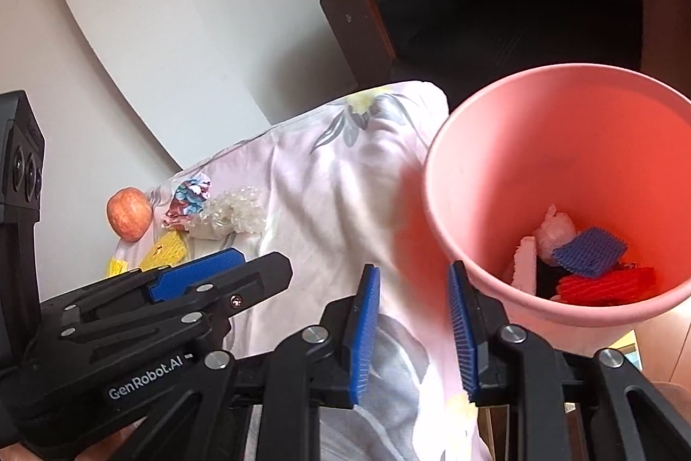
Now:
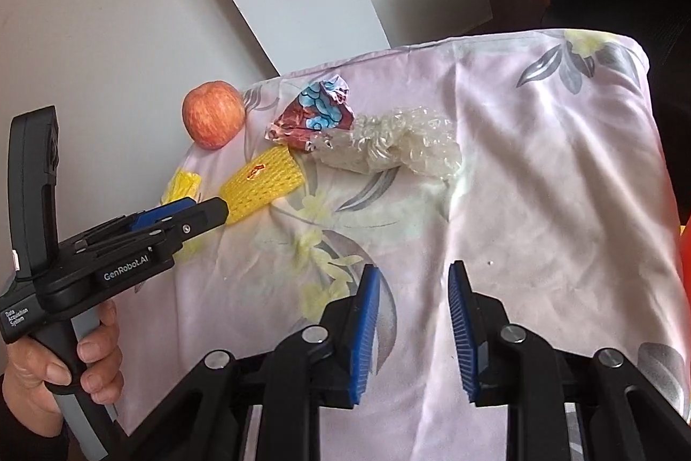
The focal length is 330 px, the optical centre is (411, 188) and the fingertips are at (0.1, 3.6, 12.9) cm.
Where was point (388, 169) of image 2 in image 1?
[230, 233]
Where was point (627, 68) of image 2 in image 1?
[391, 113]
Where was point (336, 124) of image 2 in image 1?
[200, 208]
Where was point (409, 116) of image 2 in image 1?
[230, 195]
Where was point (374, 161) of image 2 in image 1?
[216, 229]
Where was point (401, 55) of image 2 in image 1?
[242, 147]
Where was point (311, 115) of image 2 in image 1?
[185, 205]
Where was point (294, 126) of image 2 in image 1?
[177, 215]
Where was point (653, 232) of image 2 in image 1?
[373, 236]
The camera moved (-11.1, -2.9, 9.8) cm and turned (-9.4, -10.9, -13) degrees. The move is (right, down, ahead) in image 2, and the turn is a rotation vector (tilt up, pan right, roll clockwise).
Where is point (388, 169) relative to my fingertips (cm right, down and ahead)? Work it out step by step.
Match in image 1: (230, 233)
Lens distortion: too large to triangulate
Depth by eye ≈ 24.2 cm
Right of the camera = (x − centre x) × depth / focal length = (388 − 411) × 24.2 / 330 = -1.7 cm
Down from the camera = (y − centre y) × depth / focal length = (169 − 188) × 24.2 / 330 = -1.4 cm
From the fingertips = (right, down, depth) − fingertips = (-1.7, -1.4, 24.2) − (0.1, 3.6, 12.9) = (-1.8, -5.0, 11.3) cm
If I closed now, would that point be between the fingertips? no
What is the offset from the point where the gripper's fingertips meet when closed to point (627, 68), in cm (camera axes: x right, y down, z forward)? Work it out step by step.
Match in image 1: (391, 113)
Lens distortion: too large to triangulate
Depth by eye ≈ 21.3 cm
Right of the camera ≈ 17.5 cm
Down from the camera ≈ -9.7 cm
From the fingertips = (right, down, depth) − fingertips = (17.5, -9.7, 21.3) − (0.1, 3.6, 12.9) = (17.4, -13.3, 8.4) cm
If I closed now, would that point be between the fingertips? no
